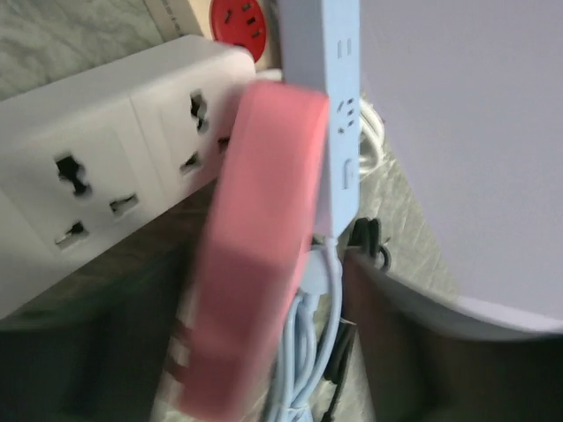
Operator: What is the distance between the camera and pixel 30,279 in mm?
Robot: 105 mm
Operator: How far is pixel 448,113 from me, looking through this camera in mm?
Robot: 323 mm
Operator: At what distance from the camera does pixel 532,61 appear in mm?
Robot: 244 mm
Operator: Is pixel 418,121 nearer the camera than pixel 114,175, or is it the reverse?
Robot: pixel 114,175
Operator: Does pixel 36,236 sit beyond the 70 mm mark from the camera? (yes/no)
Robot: yes
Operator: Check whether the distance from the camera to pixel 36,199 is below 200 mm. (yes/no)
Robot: yes
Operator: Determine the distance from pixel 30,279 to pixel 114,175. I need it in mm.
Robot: 41 mm
